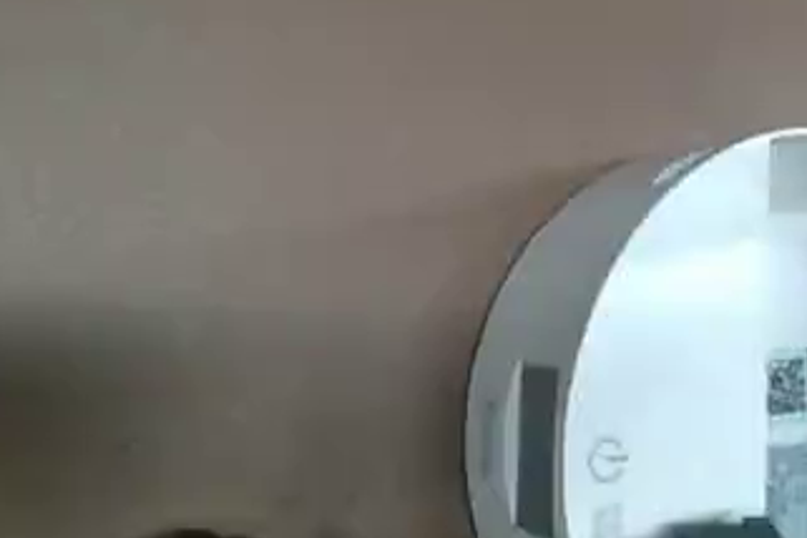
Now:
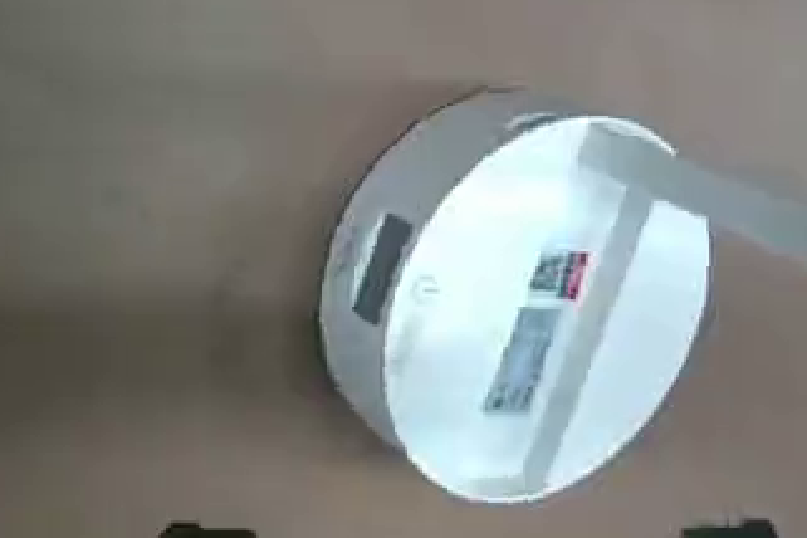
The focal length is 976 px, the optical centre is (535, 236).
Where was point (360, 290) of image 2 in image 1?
[519, 494]
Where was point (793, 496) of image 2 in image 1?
out of view
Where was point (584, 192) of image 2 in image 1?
[798, 254]
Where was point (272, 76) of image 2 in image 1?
[310, 227]
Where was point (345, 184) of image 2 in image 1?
[461, 349]
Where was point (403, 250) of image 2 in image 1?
[556, 409]
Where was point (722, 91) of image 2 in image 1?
out of view
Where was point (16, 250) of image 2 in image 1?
out of view
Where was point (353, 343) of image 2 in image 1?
out of view
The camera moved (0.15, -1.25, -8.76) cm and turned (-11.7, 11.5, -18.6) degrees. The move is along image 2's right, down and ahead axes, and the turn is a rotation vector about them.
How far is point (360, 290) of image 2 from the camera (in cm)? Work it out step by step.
Same point in image 1: (519, 494)
Lens distortion: small
Without the rotation = (519, 494) rotated by (11.7, -11.5, 18.6) degrees = (276, 246)
Disparity in x = 276 - 360 = -84 px
Pixels from centre = 276 - 535 = -259 px
Depth = (focal length · move right - pixels from centre · move ahead) / disparity = (976 · 0.15 - (-259) · (-8.76)) / (-84) = (146.4 - 2268.84) / (-84) = -2122.44 / (-84) = 25.3 cm
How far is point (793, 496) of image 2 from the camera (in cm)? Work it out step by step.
Same point in image 1: out of view, so can't triangulate
Estimated depth ≈ 45.7 cm
